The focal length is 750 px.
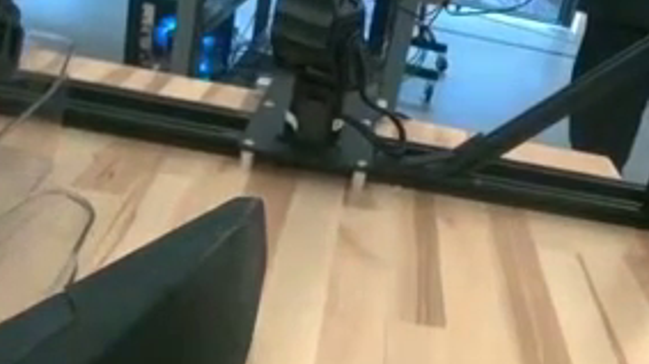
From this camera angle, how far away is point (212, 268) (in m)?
0.089

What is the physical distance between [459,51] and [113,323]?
13.574 ft

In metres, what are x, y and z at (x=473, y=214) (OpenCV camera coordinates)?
(0.142, 0.030, 0.697)

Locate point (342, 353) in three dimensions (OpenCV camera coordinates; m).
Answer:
(0.014, 0.110, 0.500)

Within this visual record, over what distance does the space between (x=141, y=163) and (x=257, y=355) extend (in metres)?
0.270

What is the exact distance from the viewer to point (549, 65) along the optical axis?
13.574 feet

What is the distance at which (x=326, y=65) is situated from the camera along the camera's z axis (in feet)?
2.240

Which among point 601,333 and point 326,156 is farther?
point 326,156

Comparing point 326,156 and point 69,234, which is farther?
point 326,156

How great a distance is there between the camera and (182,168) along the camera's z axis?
701 mm

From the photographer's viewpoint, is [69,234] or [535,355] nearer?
[535,355]

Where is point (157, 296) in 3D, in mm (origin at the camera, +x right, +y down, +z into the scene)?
(-16, 11, 78)

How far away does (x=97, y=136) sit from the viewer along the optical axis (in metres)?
0.733

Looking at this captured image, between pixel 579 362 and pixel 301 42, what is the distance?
14.02 inches

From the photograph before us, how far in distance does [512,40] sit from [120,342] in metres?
4.469

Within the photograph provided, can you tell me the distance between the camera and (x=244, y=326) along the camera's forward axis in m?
0.102

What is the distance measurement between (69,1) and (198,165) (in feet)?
10.895

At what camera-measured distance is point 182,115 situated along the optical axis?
757 mm

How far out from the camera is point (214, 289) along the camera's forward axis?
0.295 feet

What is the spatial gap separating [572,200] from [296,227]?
0.935 ft

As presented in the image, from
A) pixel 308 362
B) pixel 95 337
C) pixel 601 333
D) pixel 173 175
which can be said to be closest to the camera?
pixel 95 337

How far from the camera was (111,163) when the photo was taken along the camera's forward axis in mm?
687

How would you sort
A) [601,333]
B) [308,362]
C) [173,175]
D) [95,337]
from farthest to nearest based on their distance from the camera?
[173,175] > [601,333] > [308,362] > [95,337]
